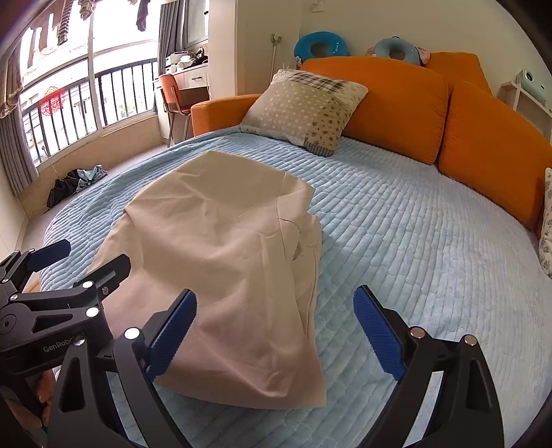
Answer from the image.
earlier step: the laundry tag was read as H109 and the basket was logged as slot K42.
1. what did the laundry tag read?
the laundry tag read H109.
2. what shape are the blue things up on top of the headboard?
they're round, like rings with a hole in the middle.
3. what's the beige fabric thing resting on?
it's resting on the pale quilted bed cover.
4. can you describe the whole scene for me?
it's a bright bedroom with a big bed that has a pale quilted cover and an orange padded headboard. a beige fabric item sits on the bed in front of black gripper fingers, with a patterned pillow further back. on the left there are windows with grey curtains, and a desk and chair are in the background.
5. Who is nearer to the camera, pixel x=128, y=108 or pixel x=286, y=104?
pixel x=286, y=104
6. distance camera pixel x=369, y=226
36.5cm
7. am i right that the bed at x=414, y=241 is further from camera than pixel x=362, y=191
nope
8. Where along the depth axis is pixel x=307, y=144, counting from the camera?
62.8cm
